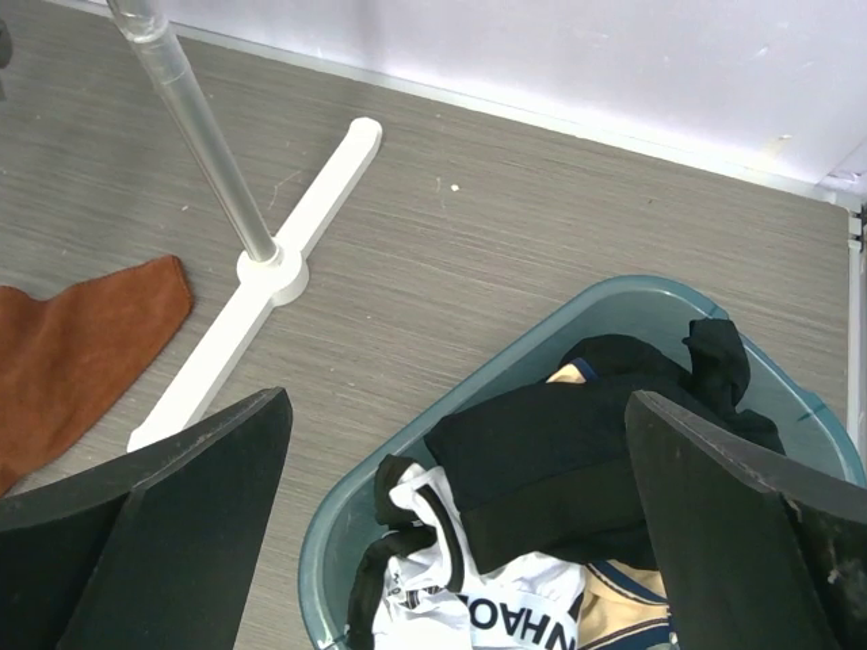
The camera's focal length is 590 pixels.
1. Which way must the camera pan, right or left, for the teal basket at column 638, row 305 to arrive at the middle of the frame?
right
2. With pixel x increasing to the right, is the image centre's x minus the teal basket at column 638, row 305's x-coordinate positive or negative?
negative
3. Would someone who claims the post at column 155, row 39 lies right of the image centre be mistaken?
yes
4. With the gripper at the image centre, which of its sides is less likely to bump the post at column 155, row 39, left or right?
right
